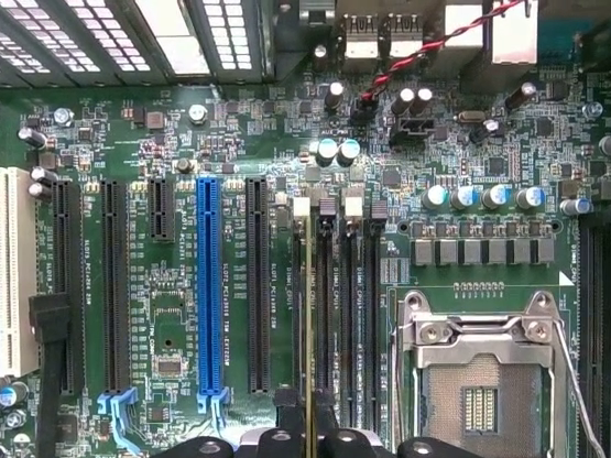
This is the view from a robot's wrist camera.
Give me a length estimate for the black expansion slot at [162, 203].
2.6 centimetres

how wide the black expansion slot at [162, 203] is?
1.1 centimetres

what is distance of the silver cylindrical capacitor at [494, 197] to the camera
18.1 centimetres

